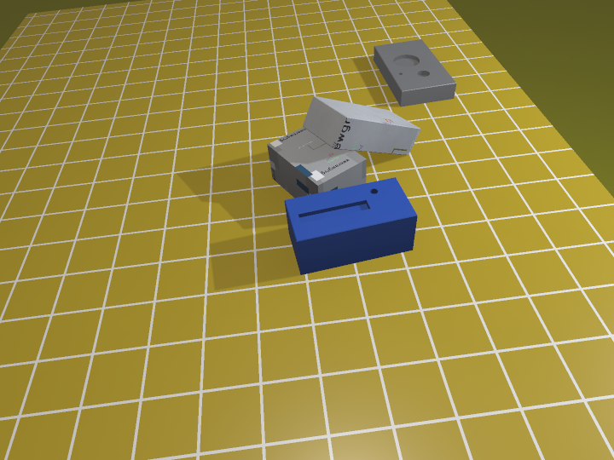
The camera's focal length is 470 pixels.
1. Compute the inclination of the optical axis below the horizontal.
~46 degrees
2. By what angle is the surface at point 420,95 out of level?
~90 degrees
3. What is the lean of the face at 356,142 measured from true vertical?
~0 degrees
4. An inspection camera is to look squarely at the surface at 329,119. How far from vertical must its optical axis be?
~60 degrees
